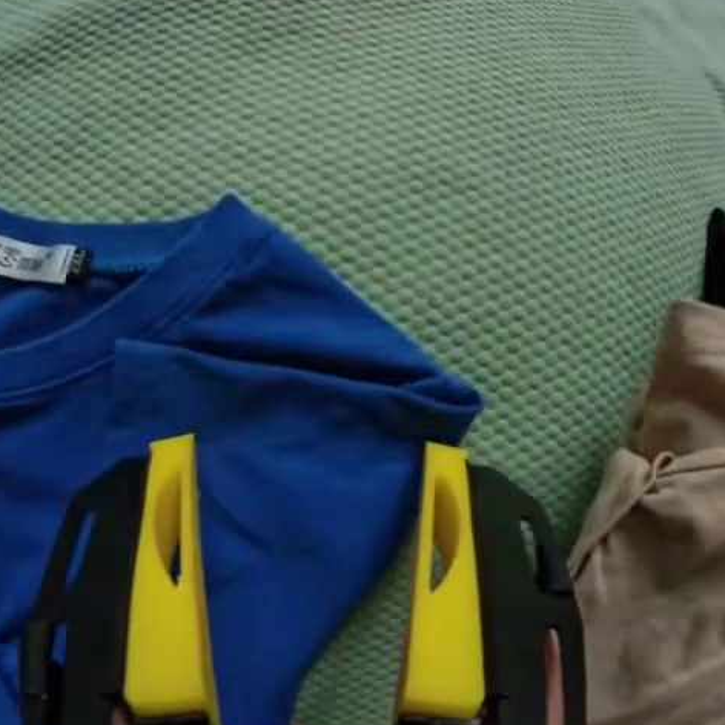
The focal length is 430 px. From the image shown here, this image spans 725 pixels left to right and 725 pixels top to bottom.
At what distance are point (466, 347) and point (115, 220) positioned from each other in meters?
0.197

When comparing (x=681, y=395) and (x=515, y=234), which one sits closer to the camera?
(x=681, y=395)

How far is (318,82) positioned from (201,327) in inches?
6.24

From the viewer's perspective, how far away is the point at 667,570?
0.459 ft

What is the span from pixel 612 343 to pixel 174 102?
288 millimetres

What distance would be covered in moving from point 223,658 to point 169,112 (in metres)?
0.307

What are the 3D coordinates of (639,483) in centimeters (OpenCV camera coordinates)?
(12.2, 4.6, 16.2)

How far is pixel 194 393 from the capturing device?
197mm

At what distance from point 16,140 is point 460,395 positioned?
29.3 cm

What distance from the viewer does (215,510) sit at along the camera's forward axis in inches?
7.80

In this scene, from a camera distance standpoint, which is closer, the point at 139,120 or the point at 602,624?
the point at 602,624

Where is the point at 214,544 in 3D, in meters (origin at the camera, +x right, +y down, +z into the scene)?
(-0.076, 0.091, 0.196)

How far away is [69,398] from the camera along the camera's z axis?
0.188m

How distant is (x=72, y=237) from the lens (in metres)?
0.196

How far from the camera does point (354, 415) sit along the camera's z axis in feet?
0.679

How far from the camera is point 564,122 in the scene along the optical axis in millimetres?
255

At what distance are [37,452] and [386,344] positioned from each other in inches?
7.56

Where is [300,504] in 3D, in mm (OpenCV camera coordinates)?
(-30, 69, 201)

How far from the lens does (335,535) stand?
20.0cm

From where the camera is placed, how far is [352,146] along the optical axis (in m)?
0.226

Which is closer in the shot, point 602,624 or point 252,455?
point 602,624
